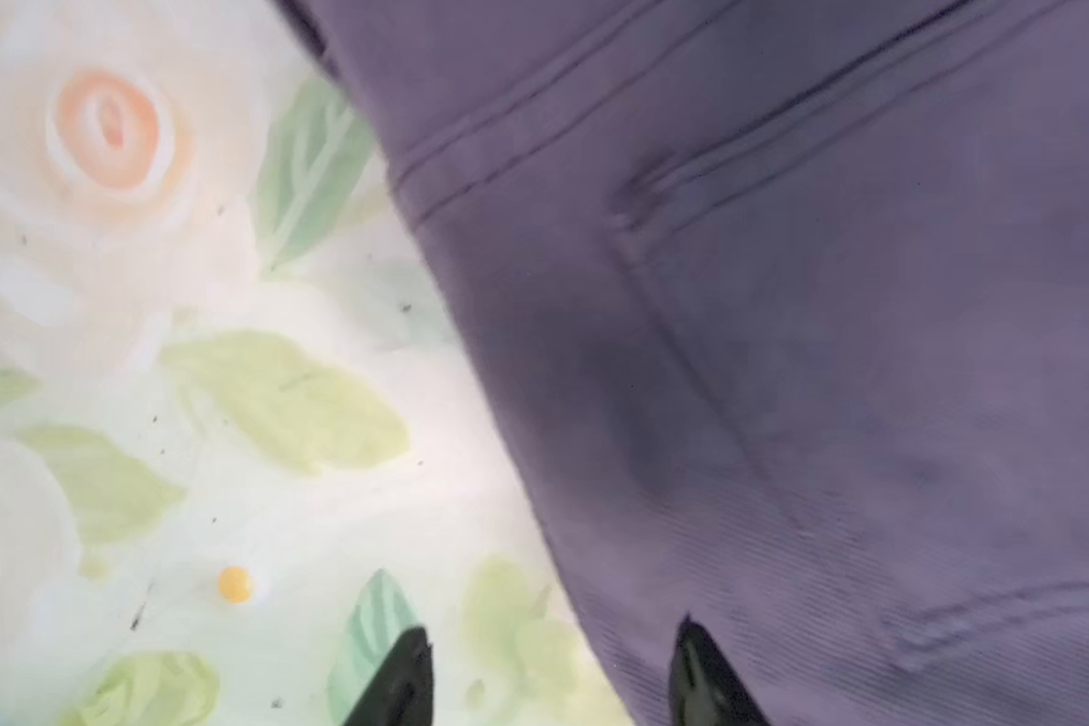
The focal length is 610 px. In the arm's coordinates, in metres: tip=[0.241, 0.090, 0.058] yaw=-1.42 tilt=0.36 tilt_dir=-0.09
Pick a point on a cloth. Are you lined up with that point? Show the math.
Cloth: at (868, 45)
Going straight down, the gripper lands at: (524, 501)
Gap right in the picture ~ 0.067 m
Gap up in the picture ~ 0.092 m
Picture right, in the arm's axes = (cos(yaw), sin(yaw)) = (cos(-1.42), sin(-1.42)) = (0.150, -0.989)
Picture up, in the arm's axes = (-sin(yaw), cos(yaw)) = (0.989, 0.150)
Move = gap right * picture right + gap up * picture up = 0.067 * (0.150, -0.989) + 0.092 * (0.989, 0.150) = (0.101, -0.052) m
Target = tip + move = (0.241, 0.090) + (0.101, -0.052) = (0.342, 0.038) m
Distance to move = sqrt(0.101**2 + (-0.052)**2) = 0.114 m
Lined up (within 0.02 m)? 0.114 >= 0.02, so no
